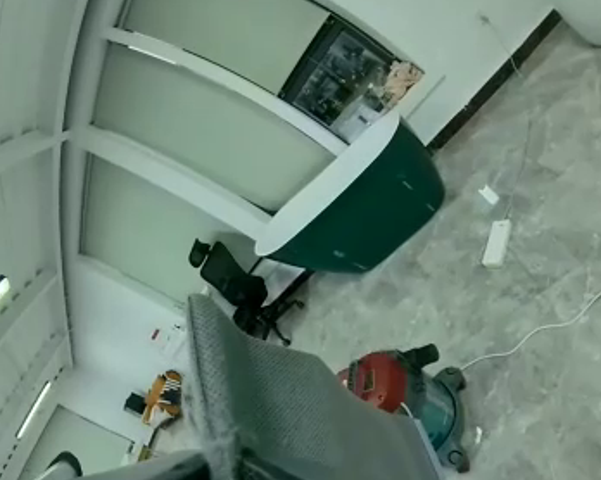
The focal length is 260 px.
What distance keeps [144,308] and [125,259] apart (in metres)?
0.731

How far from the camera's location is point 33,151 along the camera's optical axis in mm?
1532

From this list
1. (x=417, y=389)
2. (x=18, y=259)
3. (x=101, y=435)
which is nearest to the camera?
(x=417, y=389)

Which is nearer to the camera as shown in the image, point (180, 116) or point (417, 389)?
point (417, 389)

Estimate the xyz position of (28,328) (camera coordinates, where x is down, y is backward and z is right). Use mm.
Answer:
(982, -2244, -3774)

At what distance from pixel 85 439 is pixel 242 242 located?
5632mm

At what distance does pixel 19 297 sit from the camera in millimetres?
1925

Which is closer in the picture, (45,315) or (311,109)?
(311,109)

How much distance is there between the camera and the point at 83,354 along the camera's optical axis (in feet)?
12.273

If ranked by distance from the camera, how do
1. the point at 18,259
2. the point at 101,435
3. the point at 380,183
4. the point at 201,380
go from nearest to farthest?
the point at 201,380 → the point at 380,183 → the point at 18,259 → the point at 101,435

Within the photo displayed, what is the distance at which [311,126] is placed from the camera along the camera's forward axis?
2.047m

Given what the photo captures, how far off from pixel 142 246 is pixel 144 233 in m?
0.182

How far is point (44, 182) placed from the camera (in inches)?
76.27

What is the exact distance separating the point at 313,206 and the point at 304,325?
0.988m

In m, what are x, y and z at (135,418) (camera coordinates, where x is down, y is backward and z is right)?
(3.829, -4.005, -3.539)

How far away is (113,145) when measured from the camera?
2046 mm

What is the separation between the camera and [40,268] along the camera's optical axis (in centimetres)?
229.8

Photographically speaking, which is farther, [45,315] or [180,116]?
[45,315]

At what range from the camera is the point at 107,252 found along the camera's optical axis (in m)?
2.763

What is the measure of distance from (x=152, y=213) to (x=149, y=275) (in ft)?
3.045

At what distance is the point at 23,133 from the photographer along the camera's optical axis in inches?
58.73

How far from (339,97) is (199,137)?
1169 mm

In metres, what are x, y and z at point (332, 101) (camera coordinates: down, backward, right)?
(-1.097, -2.132, 0.281)
